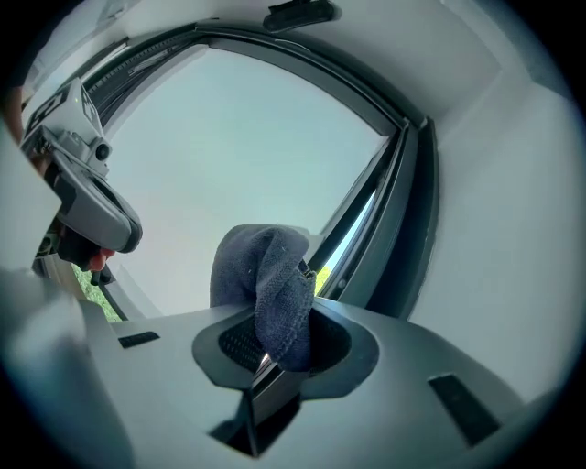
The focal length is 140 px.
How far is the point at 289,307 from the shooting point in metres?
0.073

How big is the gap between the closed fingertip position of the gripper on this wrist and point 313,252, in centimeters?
12.2

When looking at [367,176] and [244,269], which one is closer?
[244,269]

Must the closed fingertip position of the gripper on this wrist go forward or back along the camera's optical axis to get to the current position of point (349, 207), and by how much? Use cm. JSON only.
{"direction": "forward", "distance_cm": 12.1}

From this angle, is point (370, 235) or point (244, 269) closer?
point (244, 269)

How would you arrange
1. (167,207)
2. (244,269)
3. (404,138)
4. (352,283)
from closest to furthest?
(244,269) → (352,283) → (404,138) → (167,207)

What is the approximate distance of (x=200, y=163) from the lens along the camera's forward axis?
0.255 metres

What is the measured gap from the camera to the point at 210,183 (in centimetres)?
25.7

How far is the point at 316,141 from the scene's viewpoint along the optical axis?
28.7cm

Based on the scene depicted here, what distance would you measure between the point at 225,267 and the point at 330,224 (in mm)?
188

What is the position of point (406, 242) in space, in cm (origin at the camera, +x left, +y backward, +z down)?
(-12.3, -12.6, 1.2)

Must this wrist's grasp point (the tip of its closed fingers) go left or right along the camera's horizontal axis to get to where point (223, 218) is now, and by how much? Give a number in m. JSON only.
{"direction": "left", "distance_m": 0.130}

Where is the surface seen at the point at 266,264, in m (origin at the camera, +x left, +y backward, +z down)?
(0.017, -0.087, 0.021)

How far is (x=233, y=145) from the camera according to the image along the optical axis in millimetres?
265

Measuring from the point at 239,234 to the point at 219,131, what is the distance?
30.8cm

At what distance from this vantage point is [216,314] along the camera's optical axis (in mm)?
68

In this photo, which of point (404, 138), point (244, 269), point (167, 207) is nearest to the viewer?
point (244, 269)

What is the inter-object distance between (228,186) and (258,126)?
0.522 ft

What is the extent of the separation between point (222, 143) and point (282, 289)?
1.097 ft

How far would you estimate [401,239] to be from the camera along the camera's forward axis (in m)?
0.130

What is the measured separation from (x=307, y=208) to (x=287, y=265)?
208mm

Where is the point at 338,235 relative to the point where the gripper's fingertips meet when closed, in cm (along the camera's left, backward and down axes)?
(-8.3, -12.0, -4.5)

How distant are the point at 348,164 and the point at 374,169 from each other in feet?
0.236

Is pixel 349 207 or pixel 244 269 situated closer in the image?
pixel 244 269

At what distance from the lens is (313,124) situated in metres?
0.286

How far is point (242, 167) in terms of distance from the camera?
10.51 inches

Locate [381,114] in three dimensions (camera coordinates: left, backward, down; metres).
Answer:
(-0.224, -0.251, -0.298)
